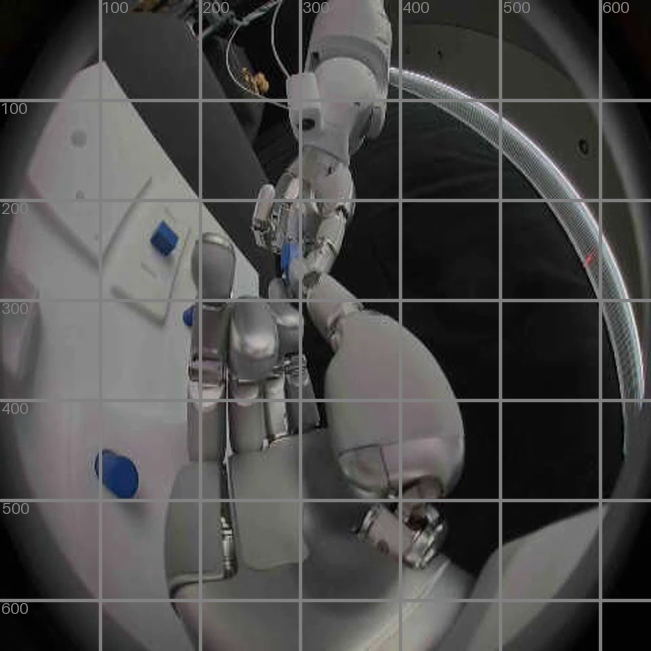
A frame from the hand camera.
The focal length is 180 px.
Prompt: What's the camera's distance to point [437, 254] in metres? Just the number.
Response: 0.675

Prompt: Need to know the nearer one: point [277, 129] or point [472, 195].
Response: point [472, 195]

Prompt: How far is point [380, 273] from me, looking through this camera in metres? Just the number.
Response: 0.738

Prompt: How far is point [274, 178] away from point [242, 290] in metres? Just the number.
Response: 1.242

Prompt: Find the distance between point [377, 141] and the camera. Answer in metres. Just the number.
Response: 1.056

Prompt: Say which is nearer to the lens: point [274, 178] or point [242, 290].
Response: point [242, 290]

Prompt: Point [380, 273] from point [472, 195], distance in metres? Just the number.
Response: 0.687

